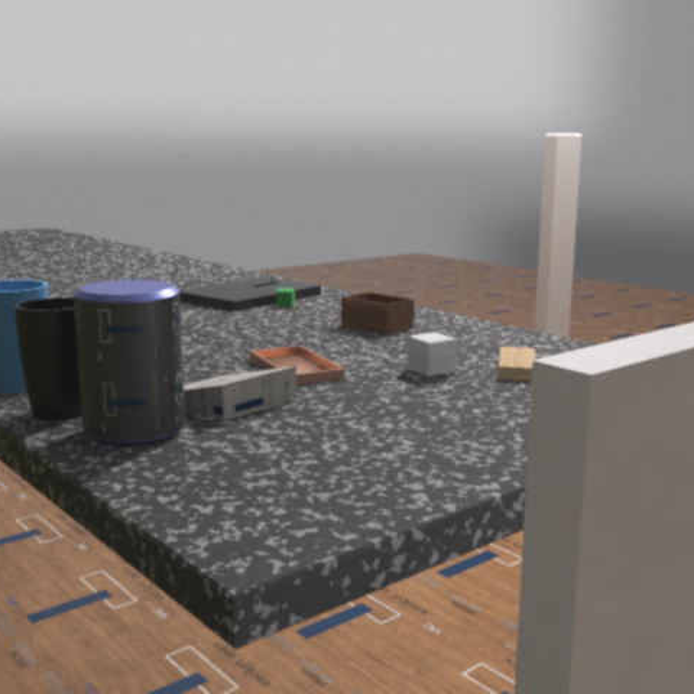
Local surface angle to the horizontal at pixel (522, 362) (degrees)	1 deg
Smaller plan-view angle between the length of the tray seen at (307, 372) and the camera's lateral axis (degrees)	64 deg
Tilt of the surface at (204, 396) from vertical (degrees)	0 deg
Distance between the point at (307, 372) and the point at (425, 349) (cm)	11.2 cm
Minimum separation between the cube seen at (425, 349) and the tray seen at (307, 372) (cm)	6.8 cm
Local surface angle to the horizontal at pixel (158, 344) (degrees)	90 deg
